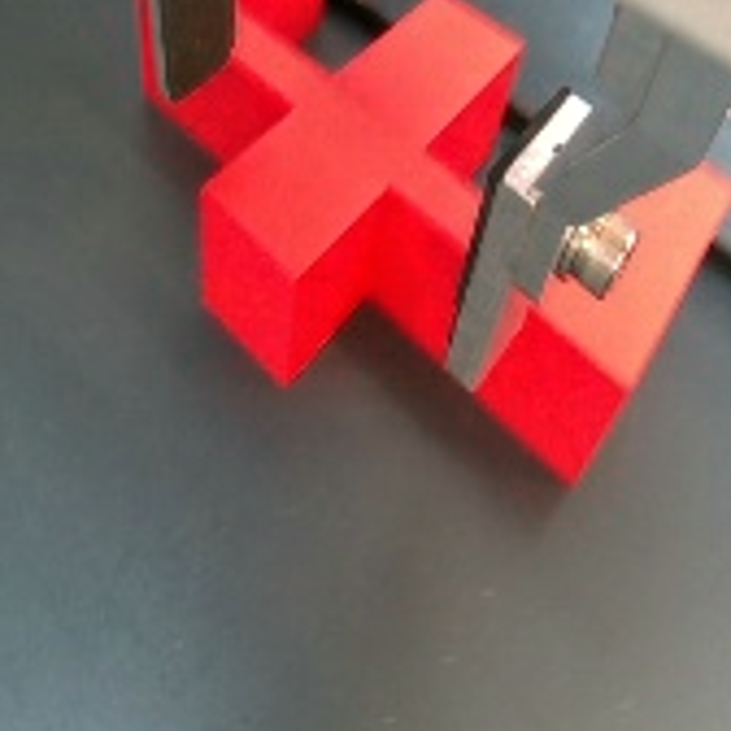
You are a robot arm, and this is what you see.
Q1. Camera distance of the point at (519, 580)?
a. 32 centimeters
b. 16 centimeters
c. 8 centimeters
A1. b.

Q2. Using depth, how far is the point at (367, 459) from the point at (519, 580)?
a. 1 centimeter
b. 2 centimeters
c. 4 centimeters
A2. c.

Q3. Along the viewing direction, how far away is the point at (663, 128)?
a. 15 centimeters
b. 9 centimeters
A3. b.

